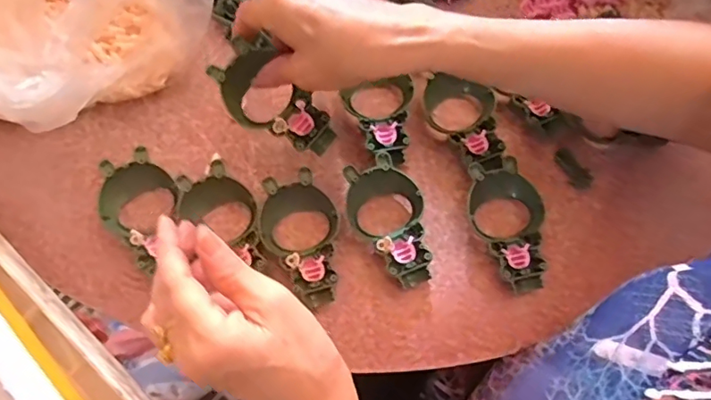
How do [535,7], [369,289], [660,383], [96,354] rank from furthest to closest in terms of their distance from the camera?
[535,7] > [369,289] > [96,354] > [660,383]

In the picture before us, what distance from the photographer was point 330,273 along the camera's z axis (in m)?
0.386

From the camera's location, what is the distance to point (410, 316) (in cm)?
39.5

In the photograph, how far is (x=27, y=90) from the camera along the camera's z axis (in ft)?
1.009

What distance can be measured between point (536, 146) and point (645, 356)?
0.221 metres

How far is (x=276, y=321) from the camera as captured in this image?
0.906 feet

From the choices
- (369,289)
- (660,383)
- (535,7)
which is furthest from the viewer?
(535,7)

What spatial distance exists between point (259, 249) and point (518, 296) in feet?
0.670

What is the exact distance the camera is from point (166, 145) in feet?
1.420

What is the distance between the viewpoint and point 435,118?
1.455 ft

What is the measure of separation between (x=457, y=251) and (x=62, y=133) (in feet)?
1.129

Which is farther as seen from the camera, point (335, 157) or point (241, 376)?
point (335, 157)

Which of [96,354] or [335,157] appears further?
[335,157]

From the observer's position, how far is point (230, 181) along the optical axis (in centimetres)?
39.9

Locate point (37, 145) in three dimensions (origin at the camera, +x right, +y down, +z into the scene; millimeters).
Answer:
(-266, -45, 429)

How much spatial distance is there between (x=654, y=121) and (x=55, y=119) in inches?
16.62

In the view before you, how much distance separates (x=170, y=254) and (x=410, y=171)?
0.715ft

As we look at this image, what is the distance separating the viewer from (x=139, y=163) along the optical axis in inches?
15.86

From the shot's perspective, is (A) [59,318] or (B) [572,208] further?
(B) [572,208]

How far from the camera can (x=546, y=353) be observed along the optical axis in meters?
0.346

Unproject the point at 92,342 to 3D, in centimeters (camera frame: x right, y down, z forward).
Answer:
(-15.6, 8.4, 30.4)

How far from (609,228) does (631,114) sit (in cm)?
10.7

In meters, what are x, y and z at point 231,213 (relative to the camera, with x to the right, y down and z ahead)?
(-0.101, 0.011, 0.419)
